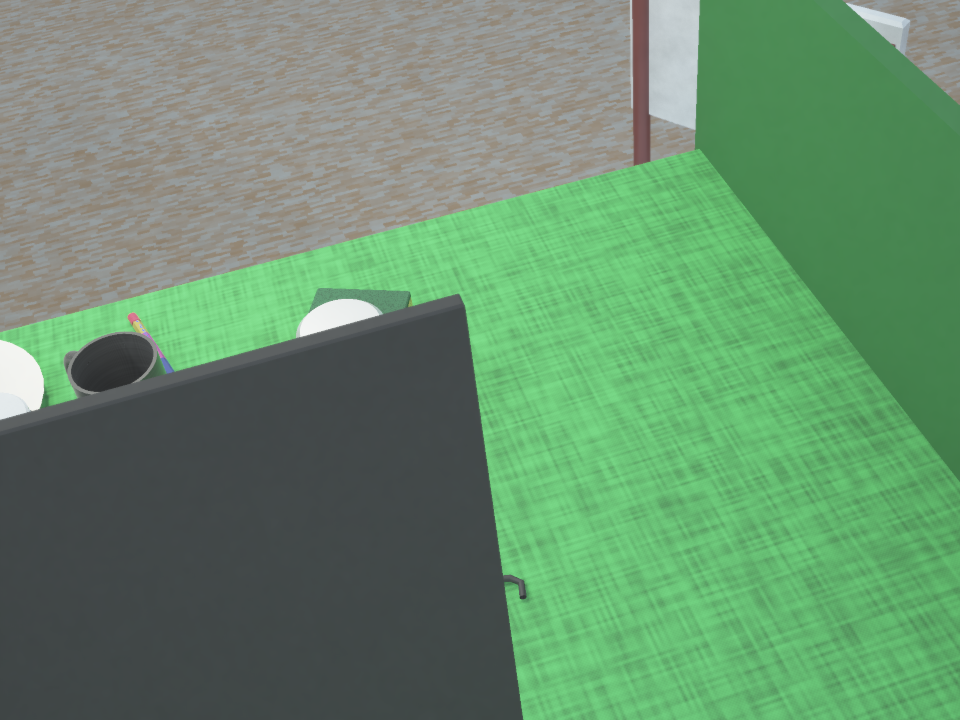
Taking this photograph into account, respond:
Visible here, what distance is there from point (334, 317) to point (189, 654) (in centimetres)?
48.5

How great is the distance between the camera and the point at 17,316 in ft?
8.699

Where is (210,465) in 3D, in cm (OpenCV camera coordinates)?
(-10.3, 4.0, 46.5)

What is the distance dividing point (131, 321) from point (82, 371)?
160 mm

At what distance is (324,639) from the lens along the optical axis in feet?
1.840

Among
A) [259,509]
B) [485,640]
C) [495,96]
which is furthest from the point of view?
[495,96]

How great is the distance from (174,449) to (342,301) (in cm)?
55.9

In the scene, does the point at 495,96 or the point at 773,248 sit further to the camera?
the point at 495,96

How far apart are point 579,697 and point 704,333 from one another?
382 millimetres

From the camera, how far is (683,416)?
1028 mm

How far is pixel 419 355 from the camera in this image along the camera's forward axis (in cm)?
46.0

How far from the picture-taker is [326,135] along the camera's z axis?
9.972 feet

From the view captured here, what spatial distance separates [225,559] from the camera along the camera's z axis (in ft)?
1.653

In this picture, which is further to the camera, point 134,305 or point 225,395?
point 134,305

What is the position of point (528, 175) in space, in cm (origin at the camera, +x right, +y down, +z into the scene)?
(11.3, -43.1, 283.9)

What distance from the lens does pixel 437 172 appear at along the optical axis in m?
2.882

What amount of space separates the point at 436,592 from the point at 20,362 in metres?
0.708

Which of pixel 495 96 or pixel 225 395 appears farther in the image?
pixel 495 96

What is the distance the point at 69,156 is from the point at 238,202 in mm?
535

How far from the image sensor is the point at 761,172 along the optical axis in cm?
115.7

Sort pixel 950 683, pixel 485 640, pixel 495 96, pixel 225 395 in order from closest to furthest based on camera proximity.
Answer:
pixel 225 395, pixel 485 640, pixel 950 683, pixel 495 96

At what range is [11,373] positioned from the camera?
1.129m

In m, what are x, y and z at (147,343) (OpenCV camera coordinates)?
(-0.279, -0.014, 1.019)
